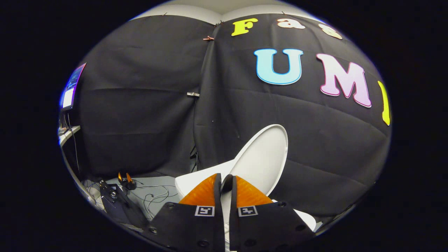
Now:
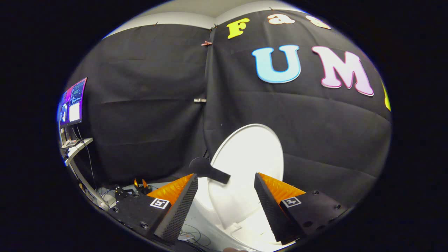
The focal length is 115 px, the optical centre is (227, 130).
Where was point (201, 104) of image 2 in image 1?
[194, 99]
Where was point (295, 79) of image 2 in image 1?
[294, 82]
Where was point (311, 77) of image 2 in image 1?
[311, 83]
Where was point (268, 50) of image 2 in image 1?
[271, 51]
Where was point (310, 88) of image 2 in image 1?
[308, 93]
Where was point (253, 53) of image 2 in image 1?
[255, 52]
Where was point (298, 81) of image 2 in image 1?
[297, 85]
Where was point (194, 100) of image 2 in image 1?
[187, 93]
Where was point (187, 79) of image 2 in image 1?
[183, 72]
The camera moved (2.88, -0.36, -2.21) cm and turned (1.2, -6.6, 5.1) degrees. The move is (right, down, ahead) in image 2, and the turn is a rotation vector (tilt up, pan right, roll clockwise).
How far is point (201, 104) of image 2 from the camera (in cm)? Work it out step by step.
Match in image 1: (194, 99)
Lens distortion: too large to triangulate
Depth by eye ≈ 103.1 cm
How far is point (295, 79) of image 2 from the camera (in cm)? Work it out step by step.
Match in image 1: (294, 82)
Lens distortion: too large to triangulate
Depth by eye ≈ 51.3 cm
